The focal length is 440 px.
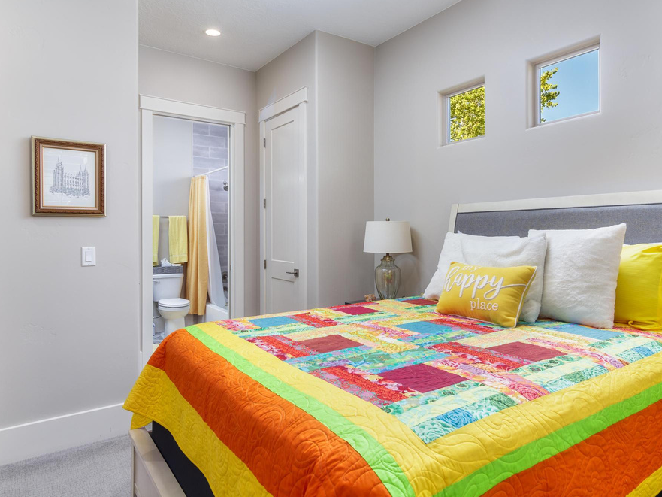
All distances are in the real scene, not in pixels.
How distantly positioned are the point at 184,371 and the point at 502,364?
1064 mm

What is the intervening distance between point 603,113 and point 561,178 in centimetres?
39

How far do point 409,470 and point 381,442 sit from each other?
0.08 m

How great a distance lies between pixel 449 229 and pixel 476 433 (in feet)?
7.35

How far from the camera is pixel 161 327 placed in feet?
17.4

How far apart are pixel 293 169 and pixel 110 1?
176cm

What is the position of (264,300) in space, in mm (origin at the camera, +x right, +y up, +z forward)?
(-631, -494, 4187)

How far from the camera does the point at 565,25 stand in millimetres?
2516

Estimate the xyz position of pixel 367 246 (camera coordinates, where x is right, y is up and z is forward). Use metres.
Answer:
(0.29, 0.01, 3.40)

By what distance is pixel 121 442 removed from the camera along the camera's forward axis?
2.50 meters

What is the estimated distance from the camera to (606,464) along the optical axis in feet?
3.77

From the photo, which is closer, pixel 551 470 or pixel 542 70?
pixel 551 470

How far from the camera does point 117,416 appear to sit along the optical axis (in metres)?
2.57

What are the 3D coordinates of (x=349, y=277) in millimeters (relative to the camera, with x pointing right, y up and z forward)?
(153, -242, 3717)

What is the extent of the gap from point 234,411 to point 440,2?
10.2 feet

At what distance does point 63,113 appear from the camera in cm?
239

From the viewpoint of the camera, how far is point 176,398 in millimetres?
1588

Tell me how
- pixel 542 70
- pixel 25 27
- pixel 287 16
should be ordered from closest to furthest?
pixel 25 27
pixel 542 70
pixel 287 16

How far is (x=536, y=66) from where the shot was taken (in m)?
2.75

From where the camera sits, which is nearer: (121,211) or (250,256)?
(121,211)

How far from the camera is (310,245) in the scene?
3.61 m

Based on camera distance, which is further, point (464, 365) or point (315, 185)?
point (315, 185)

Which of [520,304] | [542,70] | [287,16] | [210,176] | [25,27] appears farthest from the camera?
[210,176]
